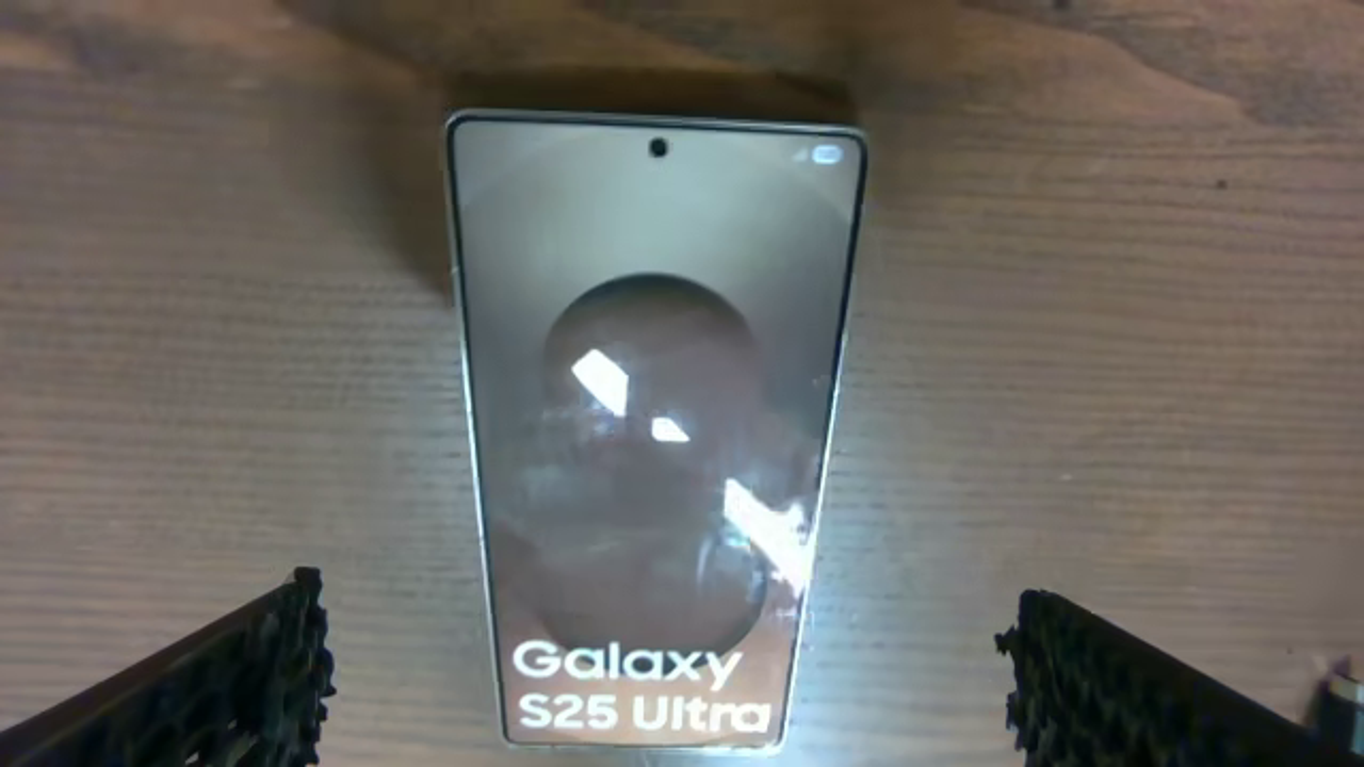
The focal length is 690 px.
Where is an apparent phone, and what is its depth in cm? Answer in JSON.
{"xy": [655, 231], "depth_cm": 13.2}
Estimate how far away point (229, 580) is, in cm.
17.2
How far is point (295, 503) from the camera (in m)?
0.164
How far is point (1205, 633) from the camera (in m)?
0.199
